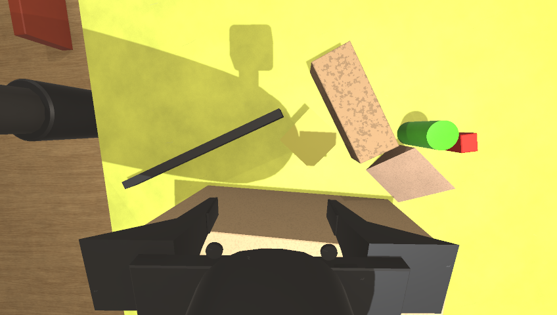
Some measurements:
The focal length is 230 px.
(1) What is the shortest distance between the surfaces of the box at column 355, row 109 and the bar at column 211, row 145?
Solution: roughly 56 mm
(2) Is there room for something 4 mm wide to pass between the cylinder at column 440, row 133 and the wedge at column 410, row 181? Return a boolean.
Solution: true
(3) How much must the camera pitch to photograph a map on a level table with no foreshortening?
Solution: roughly 10 degrees
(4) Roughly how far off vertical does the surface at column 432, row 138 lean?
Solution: roughly 90 degrees
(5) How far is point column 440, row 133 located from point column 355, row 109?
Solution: roughly 86 mm
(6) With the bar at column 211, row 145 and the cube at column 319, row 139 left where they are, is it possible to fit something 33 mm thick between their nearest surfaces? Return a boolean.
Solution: false
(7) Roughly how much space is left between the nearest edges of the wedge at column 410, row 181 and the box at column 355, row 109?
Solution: roughly 11 mm
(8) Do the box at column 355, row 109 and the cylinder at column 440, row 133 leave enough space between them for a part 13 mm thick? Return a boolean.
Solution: true
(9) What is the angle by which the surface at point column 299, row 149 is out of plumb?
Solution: roughly 90 degrees
